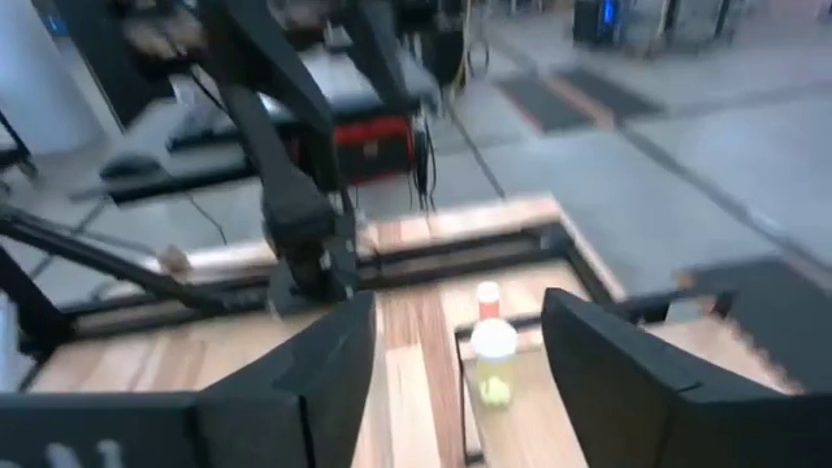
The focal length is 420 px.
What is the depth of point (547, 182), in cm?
254.4
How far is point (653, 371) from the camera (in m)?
0.064
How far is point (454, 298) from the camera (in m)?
0.575
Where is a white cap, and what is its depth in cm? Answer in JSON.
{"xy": [495, 333], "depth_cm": 25.6}
